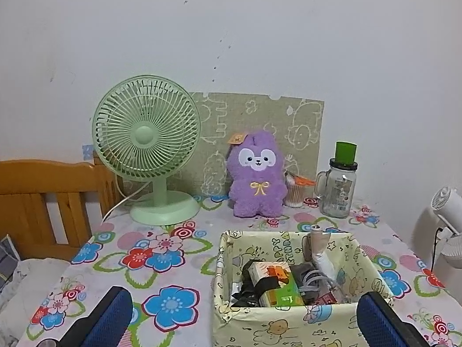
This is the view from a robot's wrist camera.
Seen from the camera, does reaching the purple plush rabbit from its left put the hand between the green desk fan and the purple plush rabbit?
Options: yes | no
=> yes
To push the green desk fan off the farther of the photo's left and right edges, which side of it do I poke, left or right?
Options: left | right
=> left
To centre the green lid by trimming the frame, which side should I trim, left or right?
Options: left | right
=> left
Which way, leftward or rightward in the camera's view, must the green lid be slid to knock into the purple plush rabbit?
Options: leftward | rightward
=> leftward
